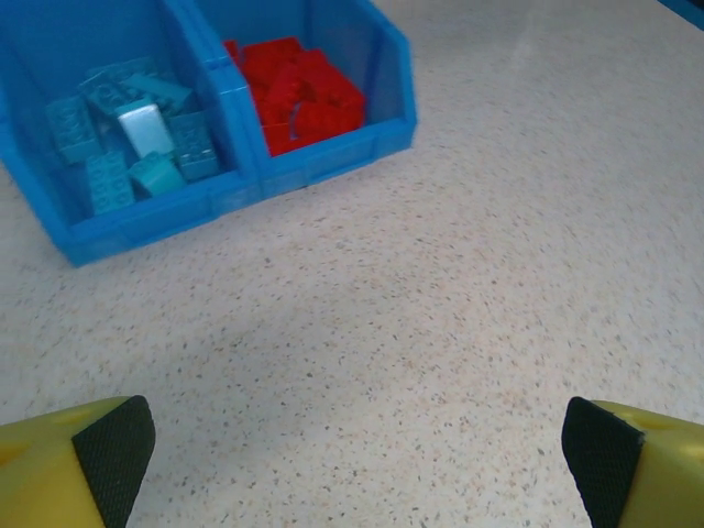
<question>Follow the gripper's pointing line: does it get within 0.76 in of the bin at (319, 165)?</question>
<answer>no</answer>
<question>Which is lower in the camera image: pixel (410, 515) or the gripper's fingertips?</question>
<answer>pixel (410, 515)</answer>
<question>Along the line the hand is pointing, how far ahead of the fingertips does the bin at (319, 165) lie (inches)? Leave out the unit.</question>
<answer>11.6</answer>
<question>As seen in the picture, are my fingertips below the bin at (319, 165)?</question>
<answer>yes</answer>
